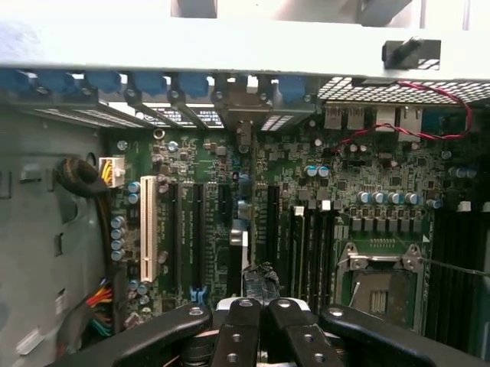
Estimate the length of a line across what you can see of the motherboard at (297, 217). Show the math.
Physical span ≈ 27.3 cm
Opposite edges: (113, 215), (433, 220)
Span in the image = sqrt((433 - 113)^2 + (220 - 215)^2) = 320 px
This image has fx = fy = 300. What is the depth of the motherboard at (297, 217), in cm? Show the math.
Depth = focal length * physical span / span in the image = 300 * 27.3 / 320 = 25.6 cm
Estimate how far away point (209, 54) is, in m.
0.10
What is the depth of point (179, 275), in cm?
25.7
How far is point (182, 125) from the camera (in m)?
0.23
